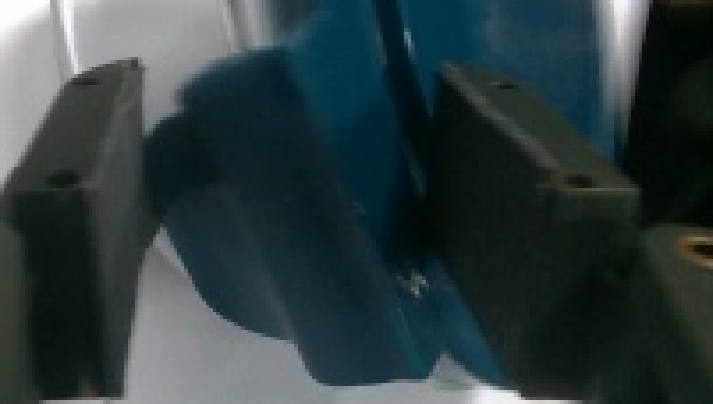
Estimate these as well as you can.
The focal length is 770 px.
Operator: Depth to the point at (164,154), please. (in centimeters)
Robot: about 10.3 cm
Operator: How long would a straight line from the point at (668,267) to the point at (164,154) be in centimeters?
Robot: about 6.2 cm
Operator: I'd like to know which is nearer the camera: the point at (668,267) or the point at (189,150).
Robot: the point at (668,267)
